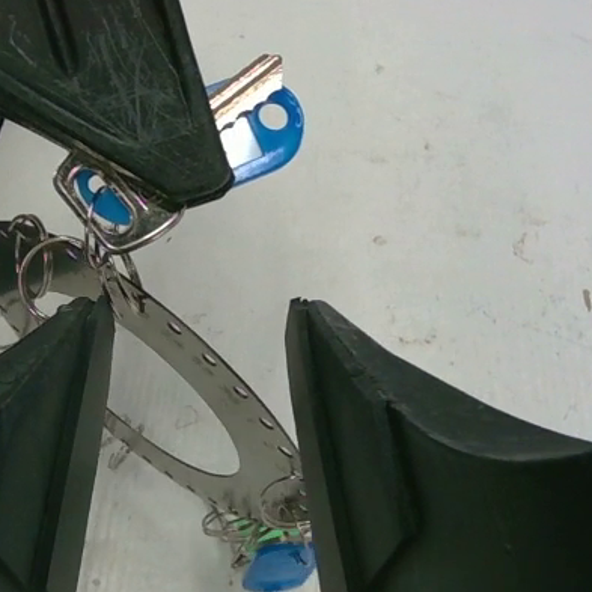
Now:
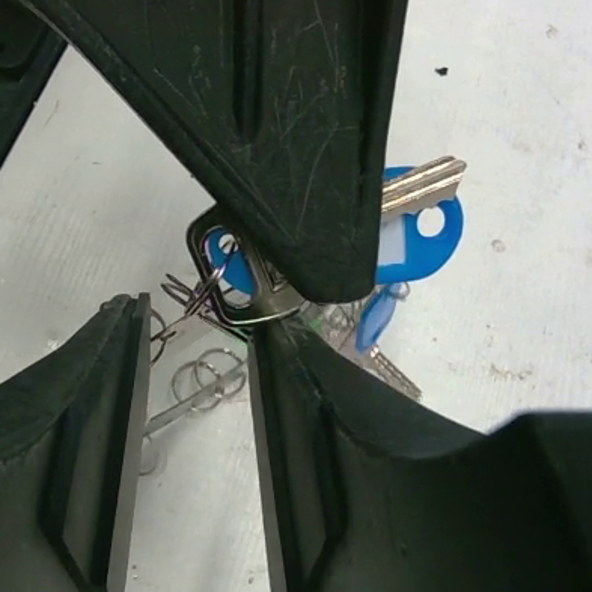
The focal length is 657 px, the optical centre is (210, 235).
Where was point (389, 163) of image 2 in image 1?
[271, 199]
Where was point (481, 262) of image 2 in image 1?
[368, 256]
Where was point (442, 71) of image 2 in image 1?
hidden
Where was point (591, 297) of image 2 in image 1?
[469, 261]
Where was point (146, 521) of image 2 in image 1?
[124, 554]
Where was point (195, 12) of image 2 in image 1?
moved
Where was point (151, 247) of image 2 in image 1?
hidden
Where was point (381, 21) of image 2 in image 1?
moved
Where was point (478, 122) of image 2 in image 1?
[337, 150]
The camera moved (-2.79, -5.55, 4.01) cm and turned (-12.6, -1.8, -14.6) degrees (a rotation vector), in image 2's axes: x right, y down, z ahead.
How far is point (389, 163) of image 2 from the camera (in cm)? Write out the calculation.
Same point in image 1: (271, 199)
Lens distortion: small
Without the rotation = (271, 199) rotated by (12.6, 1.8, 14.6) degrees = (320, 71)
Shift in y = 71 - 163 = -92 px
Pixels from centre = 71 - 235 = -164 px
Depth = (focal length × move down - pixels from centre × move ahead) / shift = (657 × (-5.55) - (-164) × 4.01) / (-92) = (-3646.35 - (-657.64)) / (-92) = -2988.71 / (-92) = 32.5 cm
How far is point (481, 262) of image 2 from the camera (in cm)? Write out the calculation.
Same point in image 1: (368, 256)
Lens distortion: small
Without the rotation = (368, 256) rotated by (12.6, 1.8, 14.6) degrees = (400, 154)
Shift in y = 154 - 262 = -108 px
Pixels from centre = 154 - 235 = -81 px
Depth = (focal length × move down - pixels from centre × move ahead) / shift = (657 × (-5.55) - (-81) × 4.01) / (-108) = (-3646.35 - (-324.81)) / (-108) = -3321.54 / (-108) = 30.8 cm
